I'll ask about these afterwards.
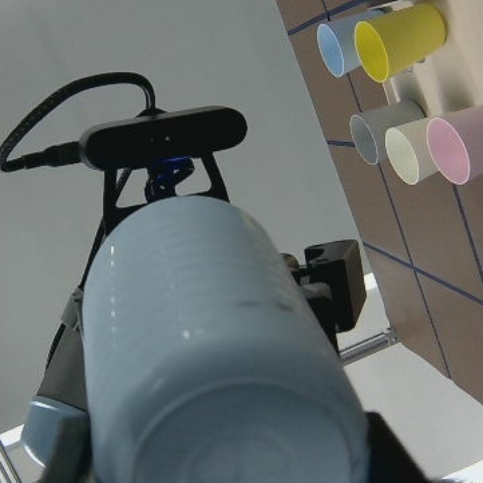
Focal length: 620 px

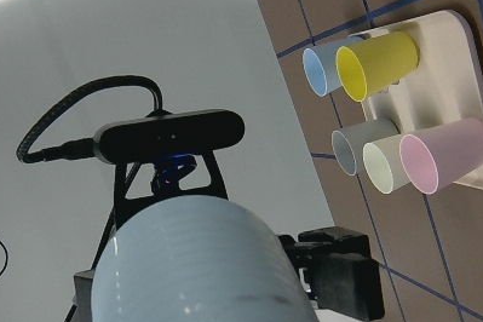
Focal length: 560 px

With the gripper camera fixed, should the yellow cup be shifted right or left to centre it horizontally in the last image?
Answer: Left
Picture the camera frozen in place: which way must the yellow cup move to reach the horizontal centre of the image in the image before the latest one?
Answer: Left
